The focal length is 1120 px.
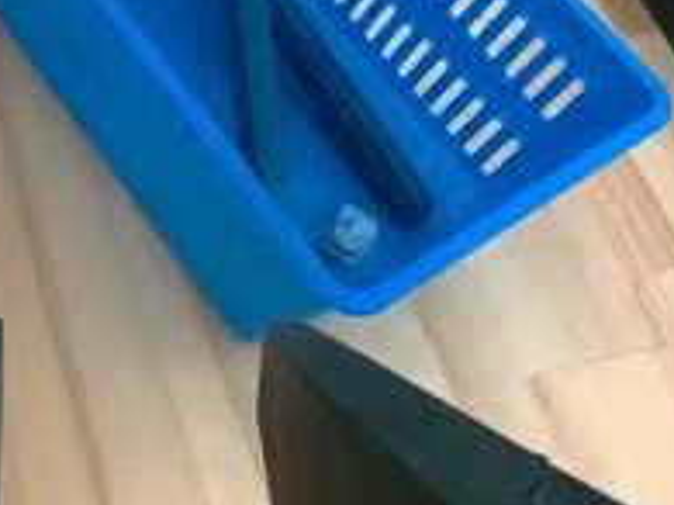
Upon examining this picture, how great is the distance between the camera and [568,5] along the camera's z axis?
0.287 meters

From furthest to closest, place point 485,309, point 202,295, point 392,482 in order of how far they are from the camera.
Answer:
point 485,309
point 202,295
point 392,482

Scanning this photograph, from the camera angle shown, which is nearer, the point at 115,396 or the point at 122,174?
the point at 115,396

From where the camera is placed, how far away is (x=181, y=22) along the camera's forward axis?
0.995 feet

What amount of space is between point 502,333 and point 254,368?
0.070 meters

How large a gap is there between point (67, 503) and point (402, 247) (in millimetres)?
110

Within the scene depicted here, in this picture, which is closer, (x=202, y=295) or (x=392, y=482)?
(x=392, y=482)

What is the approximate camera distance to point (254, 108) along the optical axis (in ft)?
0.941

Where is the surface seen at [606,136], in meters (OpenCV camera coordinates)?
(0.061, -0.028, 0.288)

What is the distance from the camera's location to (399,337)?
0.290 m

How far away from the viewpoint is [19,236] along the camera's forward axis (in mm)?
257

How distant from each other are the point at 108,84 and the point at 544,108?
11.2 centimetres

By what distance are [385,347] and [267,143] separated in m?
0.058

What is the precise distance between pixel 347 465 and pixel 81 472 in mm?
163

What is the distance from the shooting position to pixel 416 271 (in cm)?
22.7

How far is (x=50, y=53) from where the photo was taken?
0.268 m

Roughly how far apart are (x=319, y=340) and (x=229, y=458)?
15.8 centimetres

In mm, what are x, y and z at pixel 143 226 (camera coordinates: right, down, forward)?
(-47, -6, 273)

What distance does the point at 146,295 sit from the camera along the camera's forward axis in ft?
0.869

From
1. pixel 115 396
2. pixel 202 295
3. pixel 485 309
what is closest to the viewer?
pixel 115 396

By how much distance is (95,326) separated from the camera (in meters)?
0.255

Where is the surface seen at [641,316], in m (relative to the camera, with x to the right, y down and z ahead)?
(0.077, 0.016, 0.327)

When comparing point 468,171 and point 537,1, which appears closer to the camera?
point 537,1
